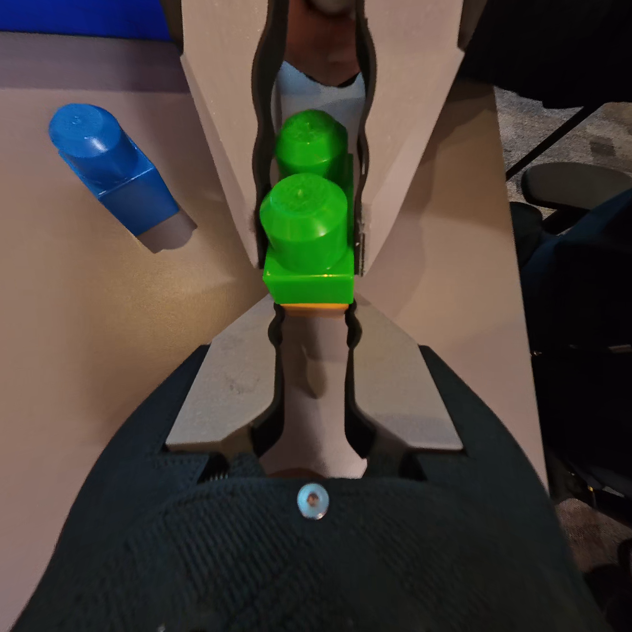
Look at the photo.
From the camera, how far is the spot at 200,150?
A. 181 millimetres
B. 114 millimetres
C. 285 millimetres
A
Depth-wise, which is further back, the spot at 119,268 or the spot at 598,417?
A. the spot at 119,268
B. the spot at 598,417
B
What's the camera's distance to the spot at 391,208?
A. 85 millimetres
B. 186 millimetres
C. 877 millimetres
D. 403 millimetres
A
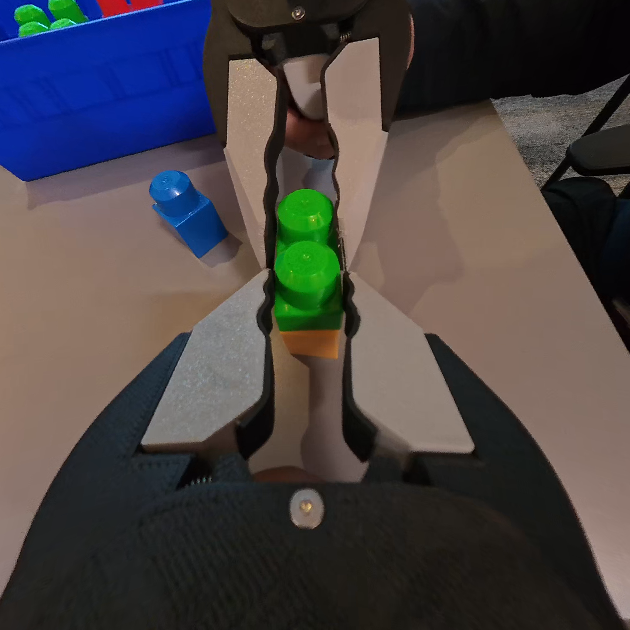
From the camera, how far is the spot at 514,424?
A. 69 millimetres
B. 40 millimetres
A
Depth-wise, which is further back, the spot at 132,23 or the spot at 229,427?
A. the spot at 132,23
B. the spot at 229,427
A
What's the camera's distance to the spot at 588,505?
A. 151 millimetres
B. 567 millimetres
C. 78 millimetres
D. 293 millimetres
A
